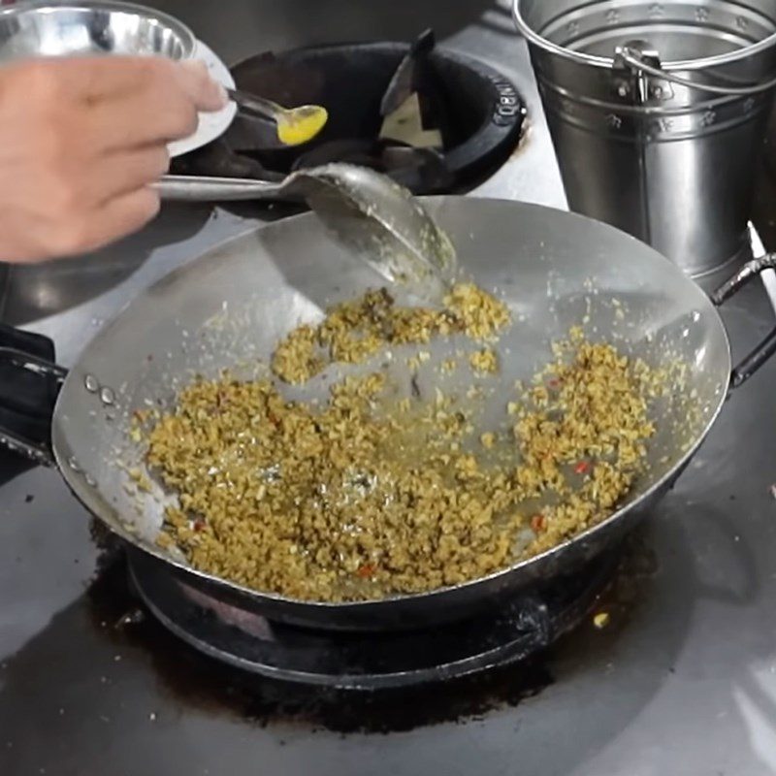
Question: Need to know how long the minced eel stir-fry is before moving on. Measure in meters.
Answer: 0.284 m.

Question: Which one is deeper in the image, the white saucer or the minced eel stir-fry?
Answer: The white saucer.

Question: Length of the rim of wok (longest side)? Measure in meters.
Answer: 0.355 m.

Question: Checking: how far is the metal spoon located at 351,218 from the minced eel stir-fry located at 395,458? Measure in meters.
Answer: 0.157 m.

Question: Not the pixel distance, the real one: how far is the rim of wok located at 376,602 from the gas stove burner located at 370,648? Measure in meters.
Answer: 0.091 m.

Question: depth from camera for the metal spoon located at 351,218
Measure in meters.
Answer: 1.184 m.

